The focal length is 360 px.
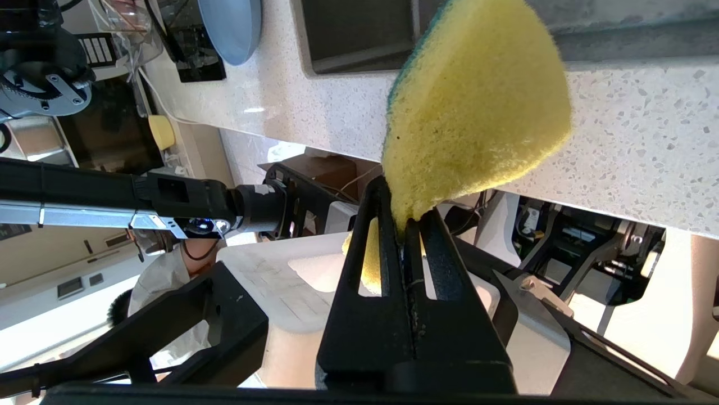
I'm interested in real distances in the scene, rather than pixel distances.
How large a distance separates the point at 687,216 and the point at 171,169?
144.1 cm

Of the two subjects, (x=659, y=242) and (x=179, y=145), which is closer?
(x=659, y=242)

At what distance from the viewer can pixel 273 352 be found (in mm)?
258

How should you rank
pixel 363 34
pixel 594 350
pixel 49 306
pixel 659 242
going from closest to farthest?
1. pixel 594 350
2. pixel 363 34
3. pixel 659 242
4. pixel 49 306

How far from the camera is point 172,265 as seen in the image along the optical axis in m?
1.28

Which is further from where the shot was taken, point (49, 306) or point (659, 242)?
point (49, 306)

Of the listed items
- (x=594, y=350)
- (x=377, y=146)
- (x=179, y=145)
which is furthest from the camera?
(x=179, y=145)

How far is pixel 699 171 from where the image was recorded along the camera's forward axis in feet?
0.69

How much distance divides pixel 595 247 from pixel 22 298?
4017 millimetres

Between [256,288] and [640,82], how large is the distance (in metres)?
0.30

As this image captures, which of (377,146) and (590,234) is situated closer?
(377,146)

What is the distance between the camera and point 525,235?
106.8 cm

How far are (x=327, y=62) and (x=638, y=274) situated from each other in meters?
0.96

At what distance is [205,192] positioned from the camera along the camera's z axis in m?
0.56

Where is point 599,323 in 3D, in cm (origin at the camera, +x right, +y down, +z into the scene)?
(66.9, 33.5, 101.5)

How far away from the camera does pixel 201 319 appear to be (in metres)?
0.32

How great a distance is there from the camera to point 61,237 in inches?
126.19

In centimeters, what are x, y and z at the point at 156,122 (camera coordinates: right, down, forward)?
(-69.2, -27.7, 122.0)

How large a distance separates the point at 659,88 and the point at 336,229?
431 mm

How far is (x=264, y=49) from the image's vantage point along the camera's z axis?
56.1cm

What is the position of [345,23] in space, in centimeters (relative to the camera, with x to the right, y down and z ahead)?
(-2.3, -26.0, 52.2)

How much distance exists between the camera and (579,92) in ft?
0.79

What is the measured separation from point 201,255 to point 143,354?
3.591 ft
